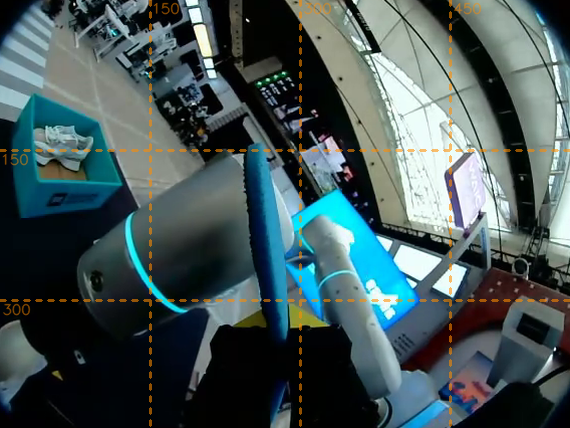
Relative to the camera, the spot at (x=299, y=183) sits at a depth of 7.9 meters.
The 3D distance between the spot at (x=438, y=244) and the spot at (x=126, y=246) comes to 5.3 meters.
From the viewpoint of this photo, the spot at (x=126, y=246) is 0.1 meters away.
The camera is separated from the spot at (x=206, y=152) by 7.2 meters.
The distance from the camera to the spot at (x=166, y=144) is 4.6 meters.
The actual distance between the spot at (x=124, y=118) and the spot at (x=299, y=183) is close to 6.2 meters.
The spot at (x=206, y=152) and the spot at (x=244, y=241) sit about 8.0 meters from each other.
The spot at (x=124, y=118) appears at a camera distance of 2.7 meters.
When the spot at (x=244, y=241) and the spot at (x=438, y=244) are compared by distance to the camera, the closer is the spot at (x=244, y=241).
